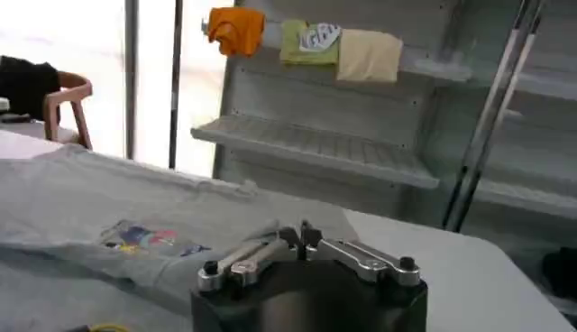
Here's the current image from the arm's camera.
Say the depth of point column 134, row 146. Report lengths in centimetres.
185.5 cm or so.

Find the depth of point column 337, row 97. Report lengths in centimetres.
About 133.0 cm from the camera.

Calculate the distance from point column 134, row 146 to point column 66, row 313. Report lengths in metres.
Around 1.822 m.

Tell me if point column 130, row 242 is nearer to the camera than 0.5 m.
yes

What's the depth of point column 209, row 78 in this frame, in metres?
Estimated at 1.621 m.

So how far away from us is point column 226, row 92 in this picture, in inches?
Approximately 55.6 in.

